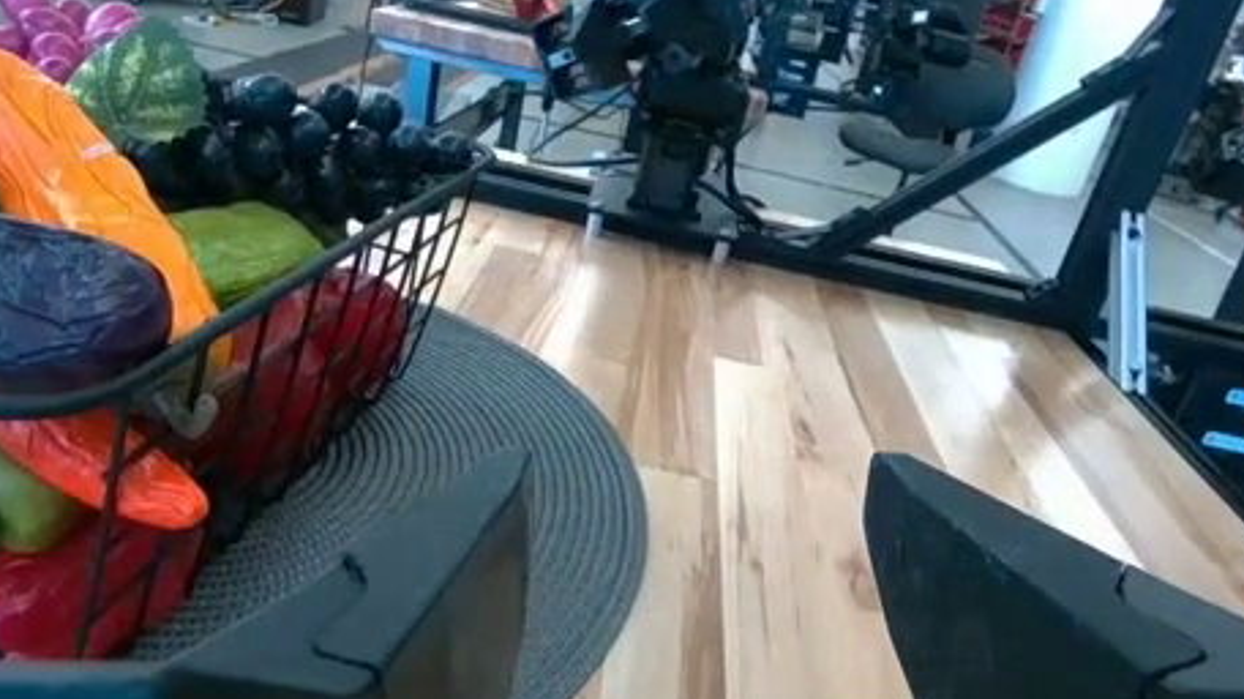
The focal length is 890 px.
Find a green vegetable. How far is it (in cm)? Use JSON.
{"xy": [135, 86], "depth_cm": 28.3}
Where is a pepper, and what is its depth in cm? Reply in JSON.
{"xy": [34, 588], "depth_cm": 22.8}
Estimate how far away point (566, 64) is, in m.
0.62
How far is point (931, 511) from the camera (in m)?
0.09
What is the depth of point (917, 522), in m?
0.09
